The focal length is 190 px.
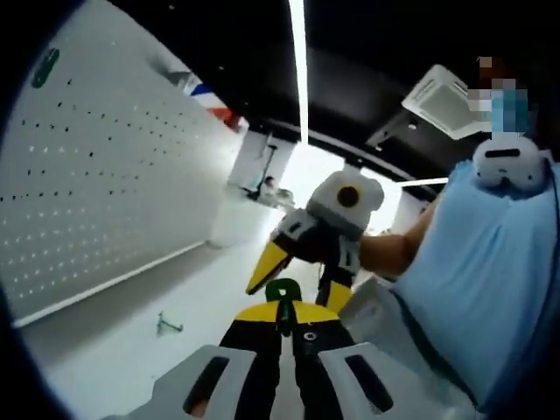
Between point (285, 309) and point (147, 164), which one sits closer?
point (285, 309)

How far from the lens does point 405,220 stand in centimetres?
491.9

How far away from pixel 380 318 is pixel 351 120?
396.1cm

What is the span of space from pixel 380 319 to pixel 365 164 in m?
5.512

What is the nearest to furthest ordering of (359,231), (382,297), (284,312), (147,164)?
(284,312) < (359,231) < (147,164) < (382,297)

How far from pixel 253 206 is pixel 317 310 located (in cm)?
165.6

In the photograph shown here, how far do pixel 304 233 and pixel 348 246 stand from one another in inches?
2.15

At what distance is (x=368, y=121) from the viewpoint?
306.9 centimetres

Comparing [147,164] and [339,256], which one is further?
[147,164]

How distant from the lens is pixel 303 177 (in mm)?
5303

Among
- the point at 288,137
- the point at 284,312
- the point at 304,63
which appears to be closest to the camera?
the point at 284,312

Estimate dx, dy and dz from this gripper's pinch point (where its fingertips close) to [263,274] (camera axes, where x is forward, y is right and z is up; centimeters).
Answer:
(0.9, -1.2, 0.5)

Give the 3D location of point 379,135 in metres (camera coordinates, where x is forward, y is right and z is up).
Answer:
(3.354, 2.069, 1.686)

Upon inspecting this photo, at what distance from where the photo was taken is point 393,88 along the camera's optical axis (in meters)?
1.841

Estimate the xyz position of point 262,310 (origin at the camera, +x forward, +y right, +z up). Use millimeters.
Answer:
(95, -11, -55)

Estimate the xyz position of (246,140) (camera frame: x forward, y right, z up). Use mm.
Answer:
(5225, -1096, 2205)

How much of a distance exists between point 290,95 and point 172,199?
3638mm

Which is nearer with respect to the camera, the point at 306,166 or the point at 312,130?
the point at 312,130

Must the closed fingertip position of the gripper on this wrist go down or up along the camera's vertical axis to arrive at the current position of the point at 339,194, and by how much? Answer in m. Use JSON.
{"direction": "up", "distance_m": 0.072}

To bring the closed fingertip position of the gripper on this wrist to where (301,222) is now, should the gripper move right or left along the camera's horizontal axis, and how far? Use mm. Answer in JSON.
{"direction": "right", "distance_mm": 23}

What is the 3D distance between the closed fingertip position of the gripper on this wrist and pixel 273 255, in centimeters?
2.9

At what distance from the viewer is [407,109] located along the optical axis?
207.9cm

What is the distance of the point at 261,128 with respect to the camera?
5.147 m

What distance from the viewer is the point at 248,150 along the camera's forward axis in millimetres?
5196

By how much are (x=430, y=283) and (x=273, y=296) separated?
231 millimetres

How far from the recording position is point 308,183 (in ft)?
17.399

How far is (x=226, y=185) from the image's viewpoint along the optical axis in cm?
60.3
